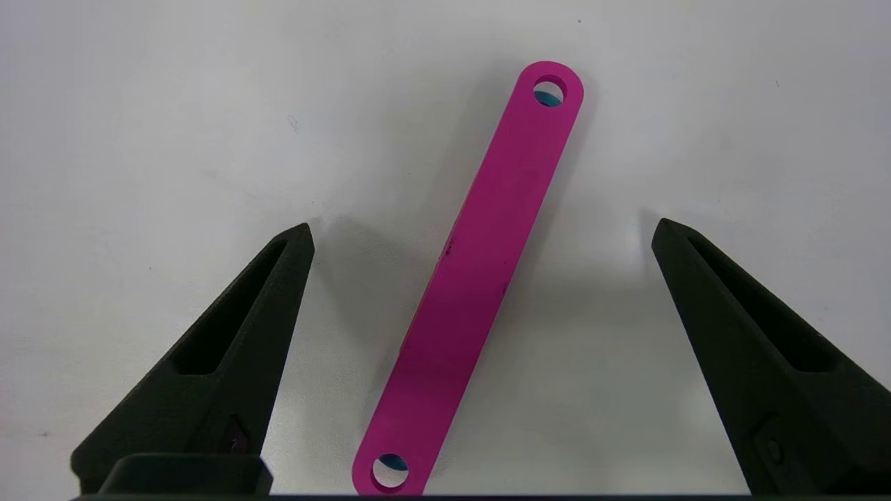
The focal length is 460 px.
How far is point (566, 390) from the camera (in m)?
0.136
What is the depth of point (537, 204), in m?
0.129
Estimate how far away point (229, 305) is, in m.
0.094
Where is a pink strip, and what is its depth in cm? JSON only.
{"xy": [459, 307], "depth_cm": 12.4}
